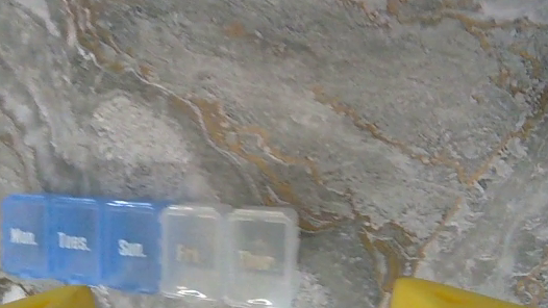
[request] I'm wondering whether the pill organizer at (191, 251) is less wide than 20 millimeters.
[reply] Nope
